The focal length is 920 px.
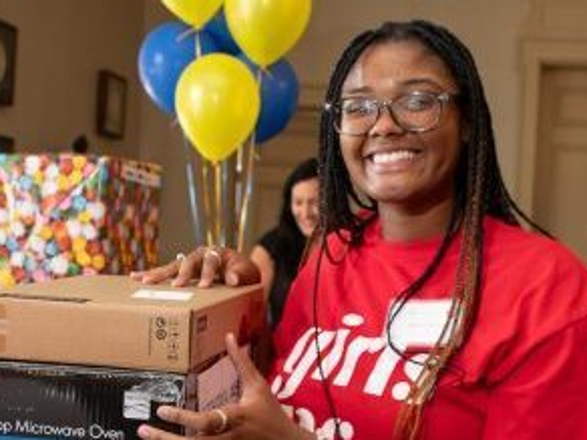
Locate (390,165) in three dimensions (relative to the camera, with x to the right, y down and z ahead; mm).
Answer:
(113, -63, 1073)

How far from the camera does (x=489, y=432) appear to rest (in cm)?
99

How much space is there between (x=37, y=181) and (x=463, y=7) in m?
3.70

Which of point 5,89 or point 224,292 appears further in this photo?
point 5,89

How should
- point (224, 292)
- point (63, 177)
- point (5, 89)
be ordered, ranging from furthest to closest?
point (5, 89)
point (63, 177)
point (224, 292)

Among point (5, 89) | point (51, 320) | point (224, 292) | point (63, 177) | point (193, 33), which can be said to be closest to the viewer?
point (51, 320)

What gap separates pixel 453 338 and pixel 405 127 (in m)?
0.24

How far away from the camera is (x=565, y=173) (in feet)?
16.5

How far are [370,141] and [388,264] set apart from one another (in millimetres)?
161

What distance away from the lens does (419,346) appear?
1018 millimetres

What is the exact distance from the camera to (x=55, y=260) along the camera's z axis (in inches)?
62.1

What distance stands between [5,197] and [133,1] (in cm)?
343

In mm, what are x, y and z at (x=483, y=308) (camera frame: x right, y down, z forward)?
(206, 96, 1012)

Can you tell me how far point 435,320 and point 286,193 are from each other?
1.76m

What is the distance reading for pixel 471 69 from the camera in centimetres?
106

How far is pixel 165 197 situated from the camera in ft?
16.8

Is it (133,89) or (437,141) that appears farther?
(133,89)

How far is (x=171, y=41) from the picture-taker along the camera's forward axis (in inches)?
95.6

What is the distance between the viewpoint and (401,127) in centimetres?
104

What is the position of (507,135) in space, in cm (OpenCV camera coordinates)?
(112, -44, 488)

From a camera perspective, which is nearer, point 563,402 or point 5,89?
point 563,402

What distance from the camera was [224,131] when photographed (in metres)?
2.13

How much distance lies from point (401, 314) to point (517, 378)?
0.15m
